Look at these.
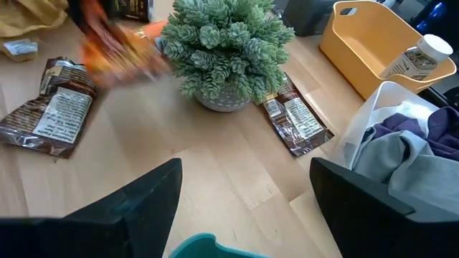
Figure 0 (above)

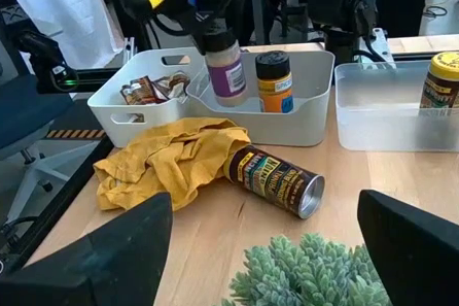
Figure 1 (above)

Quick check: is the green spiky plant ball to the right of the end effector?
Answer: yes
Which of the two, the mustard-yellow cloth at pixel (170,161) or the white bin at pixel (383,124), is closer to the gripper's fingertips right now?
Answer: the mustard-yellow cloth
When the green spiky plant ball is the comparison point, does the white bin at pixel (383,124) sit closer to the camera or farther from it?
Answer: farther
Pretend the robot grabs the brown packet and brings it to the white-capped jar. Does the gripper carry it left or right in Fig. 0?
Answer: right
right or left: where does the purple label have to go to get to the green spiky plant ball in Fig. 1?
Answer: right
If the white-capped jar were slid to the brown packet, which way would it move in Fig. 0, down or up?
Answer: down
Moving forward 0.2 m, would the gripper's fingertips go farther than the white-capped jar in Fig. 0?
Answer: no
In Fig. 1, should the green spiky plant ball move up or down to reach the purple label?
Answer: up
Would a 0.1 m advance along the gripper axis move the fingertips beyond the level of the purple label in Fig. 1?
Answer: no
